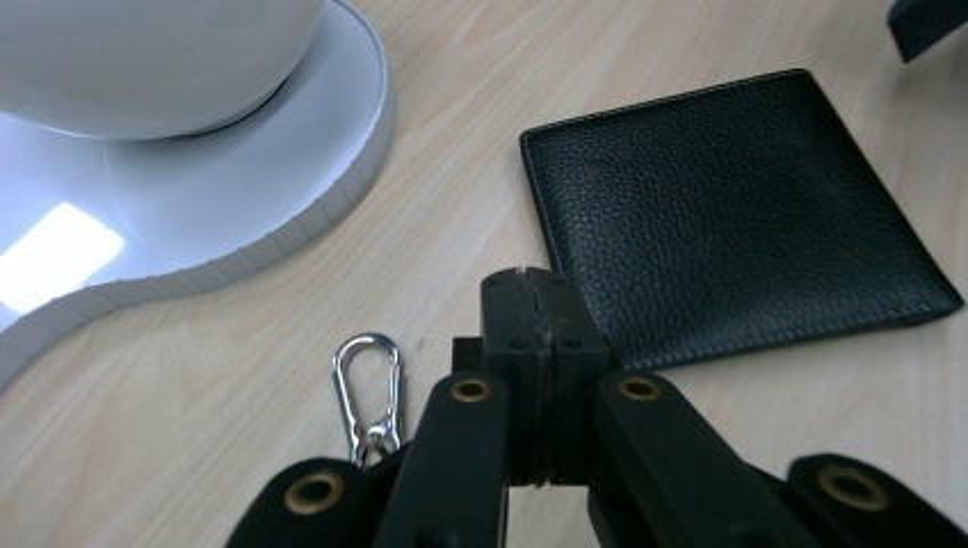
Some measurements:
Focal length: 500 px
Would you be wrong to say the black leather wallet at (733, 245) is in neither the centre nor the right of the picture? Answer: Yes
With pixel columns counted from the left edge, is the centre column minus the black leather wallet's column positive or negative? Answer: Negative
